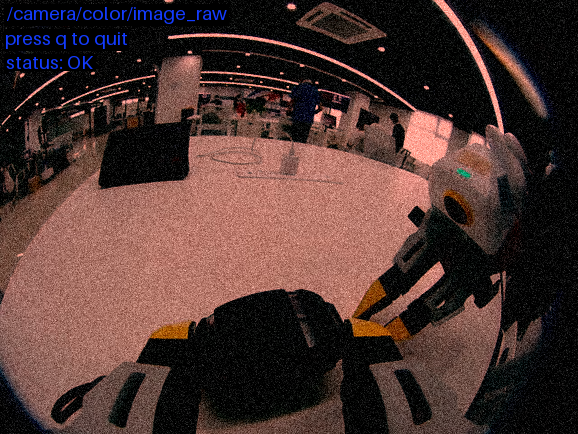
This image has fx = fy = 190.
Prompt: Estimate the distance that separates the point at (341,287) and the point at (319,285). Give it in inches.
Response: 1.0 inches

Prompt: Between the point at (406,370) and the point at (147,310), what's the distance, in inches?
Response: 7.6 inches

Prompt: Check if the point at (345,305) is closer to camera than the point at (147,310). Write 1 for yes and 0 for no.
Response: 0

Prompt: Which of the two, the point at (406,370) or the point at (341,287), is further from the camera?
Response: The point at (341,287)

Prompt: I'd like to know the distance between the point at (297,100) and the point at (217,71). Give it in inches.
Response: 160.2 inches

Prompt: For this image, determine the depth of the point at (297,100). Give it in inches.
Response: 100.8 inches

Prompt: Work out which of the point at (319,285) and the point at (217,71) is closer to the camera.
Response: The point at (319,285)

